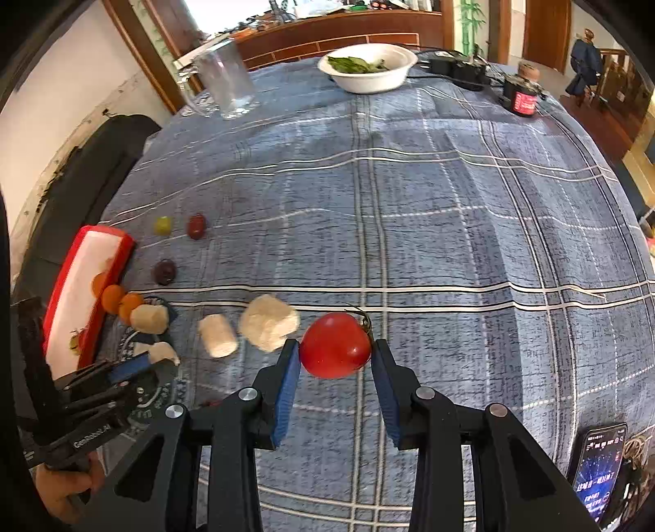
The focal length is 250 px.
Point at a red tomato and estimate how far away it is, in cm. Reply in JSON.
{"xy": [335, 346], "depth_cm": 10.5}
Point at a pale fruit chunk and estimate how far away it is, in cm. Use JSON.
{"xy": [267, 320], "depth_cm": 15.5}
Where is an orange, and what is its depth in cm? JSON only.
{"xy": [133, 300], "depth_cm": 20.0}
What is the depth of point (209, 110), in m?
0.403
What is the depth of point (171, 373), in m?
0.163
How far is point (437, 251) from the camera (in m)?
0.180
